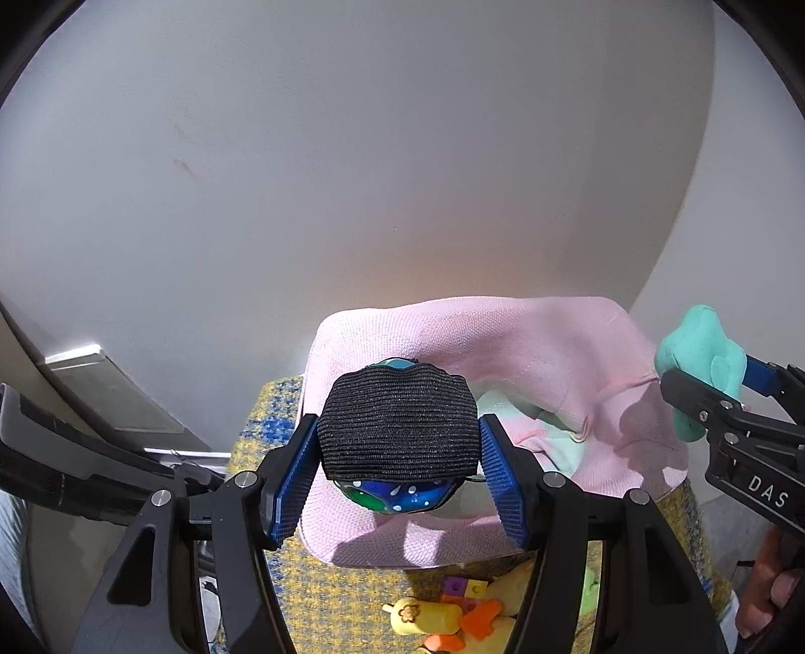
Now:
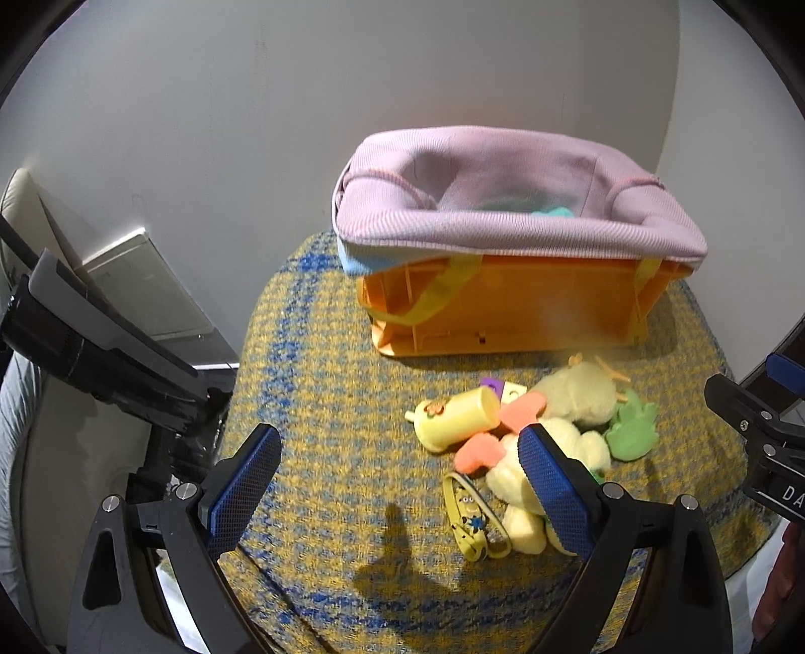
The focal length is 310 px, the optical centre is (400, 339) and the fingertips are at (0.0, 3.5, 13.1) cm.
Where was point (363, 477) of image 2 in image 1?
[353, 647]
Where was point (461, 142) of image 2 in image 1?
[438, 333]
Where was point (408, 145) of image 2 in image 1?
[380, 338]
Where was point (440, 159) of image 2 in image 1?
[414, 353]
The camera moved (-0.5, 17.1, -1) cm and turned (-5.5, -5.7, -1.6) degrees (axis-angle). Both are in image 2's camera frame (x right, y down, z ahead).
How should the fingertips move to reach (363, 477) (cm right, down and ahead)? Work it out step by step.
Match in image 1: (353, 647)
Lens distortion: too large to triangulate
Estimated depth ≈ 22.6 cm
Right of the camera ≈ -3.0 cm
Down from the camera ≈ 10.9 cm
Offset = (right, down, depth) − fingertips = (-3.0, 10.9, 22.6) − (0.0, 3.5, 13.1) = (-3.0, 7.4, 9.5) cm
Between the fingers? no
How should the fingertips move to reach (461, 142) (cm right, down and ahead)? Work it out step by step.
Match in image 1: (438, 333)
Lens distortion: too large to triangulate
Estimated depth ≈ 25.8 cm
Right of the camera ≈ 6.1 cm
Down from the camera ≈ -19.5 cm
Offset = (right, down, depth) − fingertips = (6.1, -19.5, 25.8) − (0.0, 3.5, 13.1) = (6.1, -23.0, 12.7) cm
Between the fingers? no
